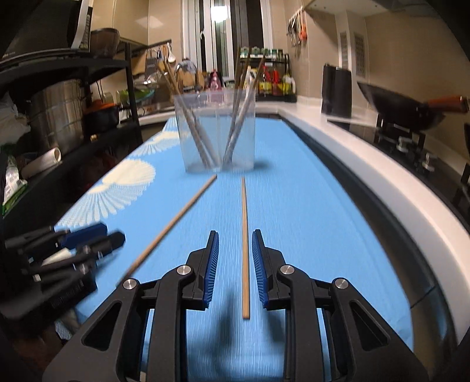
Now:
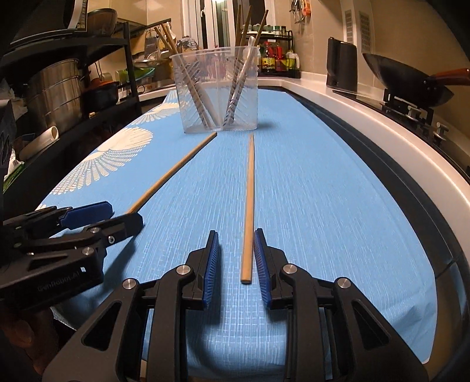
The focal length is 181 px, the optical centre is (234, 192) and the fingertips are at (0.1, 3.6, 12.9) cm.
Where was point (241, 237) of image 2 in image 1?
[239, 283]
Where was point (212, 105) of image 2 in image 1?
[212, 145]
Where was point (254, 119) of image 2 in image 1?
[251, 157]
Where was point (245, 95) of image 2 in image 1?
[242, 132]
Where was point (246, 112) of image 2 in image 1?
[243, 150]
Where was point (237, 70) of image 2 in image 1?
[235, 113]
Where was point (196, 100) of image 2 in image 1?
[197, 141]
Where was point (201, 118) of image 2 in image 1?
[201, 158]
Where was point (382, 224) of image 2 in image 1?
[361, 266]
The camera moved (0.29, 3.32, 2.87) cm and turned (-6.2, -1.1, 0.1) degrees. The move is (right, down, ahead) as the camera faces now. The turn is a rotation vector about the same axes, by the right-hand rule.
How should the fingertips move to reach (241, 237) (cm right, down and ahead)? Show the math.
Same point in image 1: (239, 283)
Lens distortion: too large to triangulate
Depth by eye ≈ 13.1 cm
Right of the camera = (x − centre x) × depth / focal length = (241 − 234) × 13.1 / 181 = 0.5 cm
Down from the camera = (y − centre y) × depth / focal length = (237 − 192) × 13.1 / 181 = 3.3 cm
From the fingertips = (right, down, depth) − fingertips = (0.5, 3.3, 13.1) − (0.1, 3.6, 12.9) = (0.4, -0.3, 0.2) cm
Between the fingers? yes
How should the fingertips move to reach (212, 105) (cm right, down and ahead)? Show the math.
Same point in image 1: (212, 145)
Lens distortion: too large to triangulate
Depth by eye ≈ 29.1 cm
Right of the camera ≈ -3.9 cm
Down from the camera ≈ -15.5 cm
From the fingertips = (right, down, depth) − fingertips = (-3.9, -15.5, 29.1) − (0.1, 3.6, 12.9) = (-4.0, -19.1, 16.2) cm
Between the fingers? no
